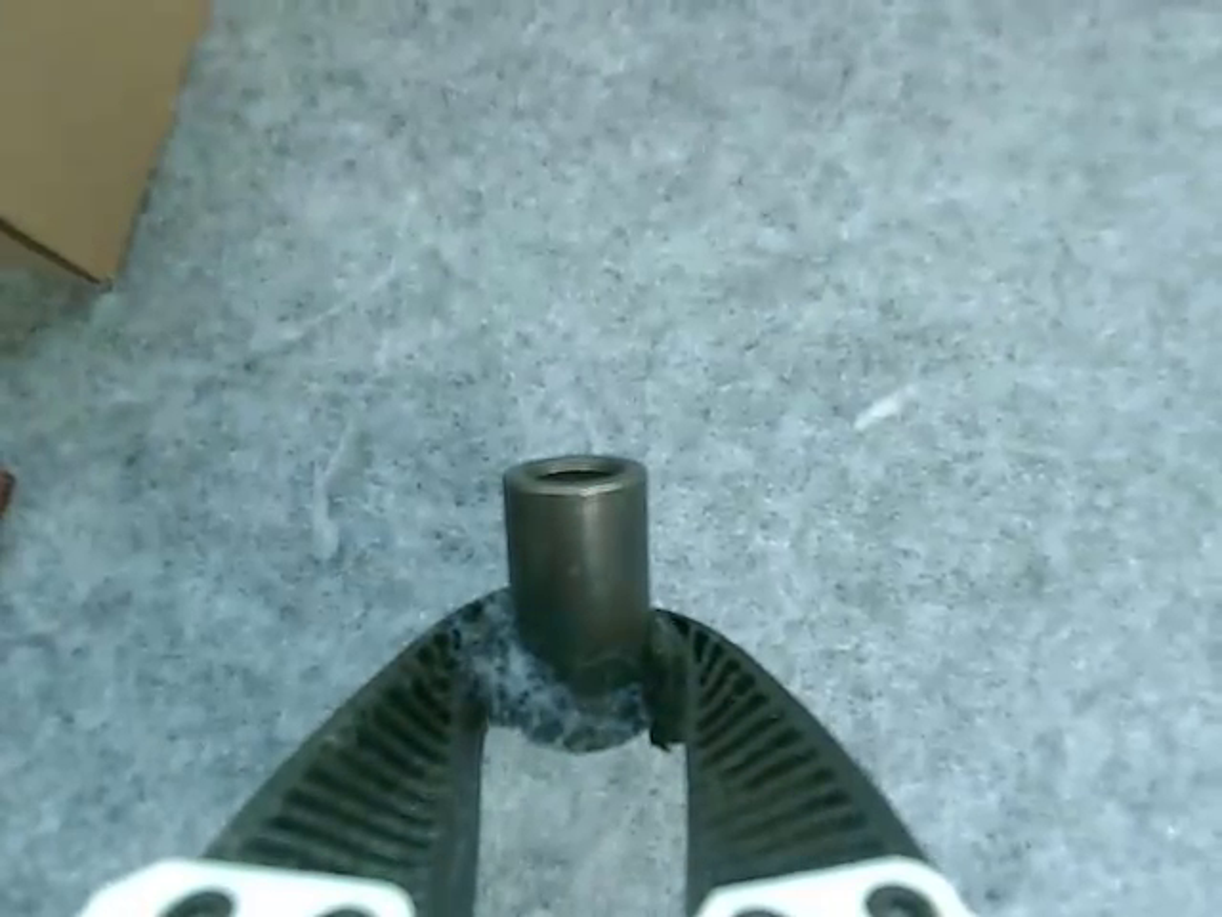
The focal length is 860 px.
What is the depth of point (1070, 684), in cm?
15.2
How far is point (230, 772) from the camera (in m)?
0.150
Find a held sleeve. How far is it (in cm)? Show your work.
Location: (571, 547)
Edges: (509, 578), (648, 571)
Size in the image = √((648 - 509)² + (578 - 571)²) = 139 px
Physical size ≈ 1.7 cm
Depth = focal length × physical size / size in the image = 860 × 1.7 / 139 = 10.5 cm
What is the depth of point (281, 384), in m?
0.161
